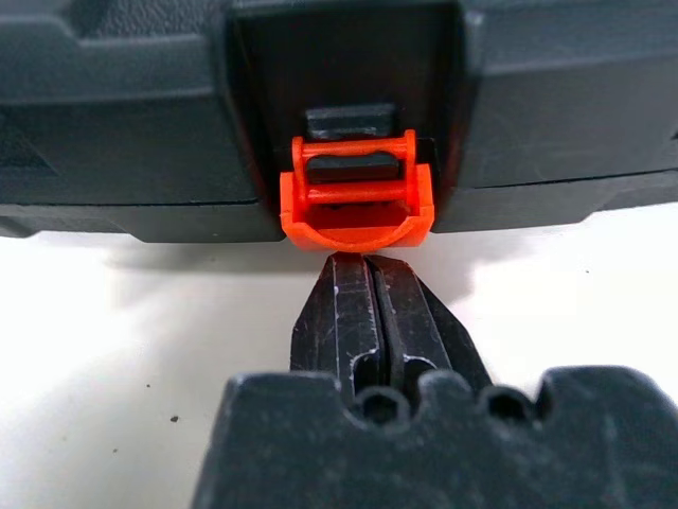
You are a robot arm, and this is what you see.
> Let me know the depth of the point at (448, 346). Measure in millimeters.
The camera is 64 mm from the point at (448, 346).
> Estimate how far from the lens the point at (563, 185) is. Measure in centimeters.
Roughly 7.0 cm.
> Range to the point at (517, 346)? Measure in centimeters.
Close to 9.7 cm.
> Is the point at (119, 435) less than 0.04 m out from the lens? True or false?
false
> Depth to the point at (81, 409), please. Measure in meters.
Maybe 0.099 m.
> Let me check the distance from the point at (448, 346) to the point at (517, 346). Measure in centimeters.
The distance is about 4.1 cm.
